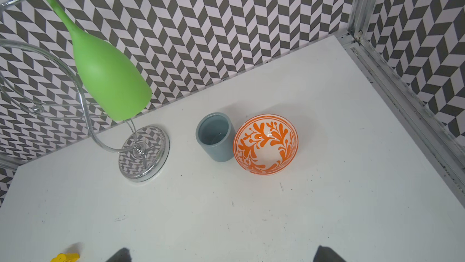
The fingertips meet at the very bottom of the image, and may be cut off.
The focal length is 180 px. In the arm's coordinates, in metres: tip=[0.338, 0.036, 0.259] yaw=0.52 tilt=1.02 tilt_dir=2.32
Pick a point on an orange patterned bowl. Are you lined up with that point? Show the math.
Orange patterned bowl: at (264, 144)
Going straight down, the gripper lands at: (264, 259)
Offset right in the picture ≈ 0.028 m
Offset up in the picture ≈ 0.178 m
Picture right, in the arm's axes = (cos(yaw), sin(yaw)) = (cos(0.52), sin(0.52)) = (0.868, 0.497)
Picture up, in the arm's axes = (-sin(yaw), cos(yaw)) = (-0.497, 0.868)
Move = offset right × picture right + offset up × picture up = 0.028 × (0.868, 0.497) + 0.178 × (-0.497, 0.868) = (-0.064, 0.168) m
Target = tip + move = (0.338, 0.036) + (-0.064, 0.168) = (0.274, 0.204) m
Length of the move = √((-0.064)² + 0.168²) = 0.180 m
Lined up (within 0.02 m)? 0.180 ≥ 0.02, so no
